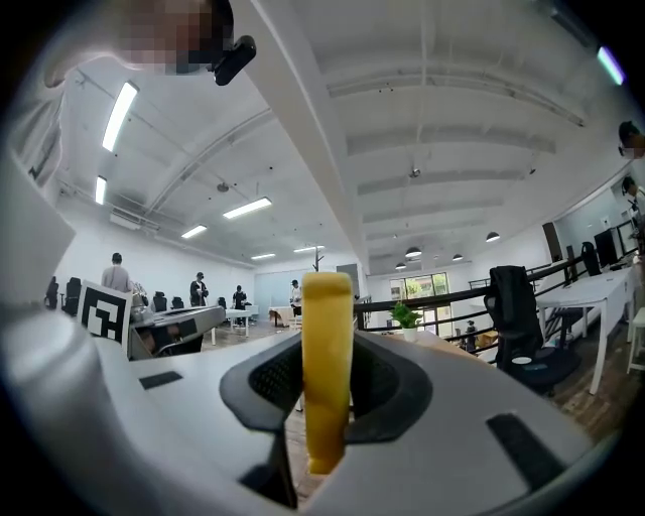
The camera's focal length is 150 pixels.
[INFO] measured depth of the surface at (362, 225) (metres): 5.38
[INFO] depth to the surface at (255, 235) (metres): 5.93
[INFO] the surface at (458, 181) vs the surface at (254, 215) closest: surface at (458, 181)
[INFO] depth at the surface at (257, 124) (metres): 1.77
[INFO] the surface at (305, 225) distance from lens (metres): 5.49
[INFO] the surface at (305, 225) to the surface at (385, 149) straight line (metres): 3.69
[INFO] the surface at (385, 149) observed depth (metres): 2.38
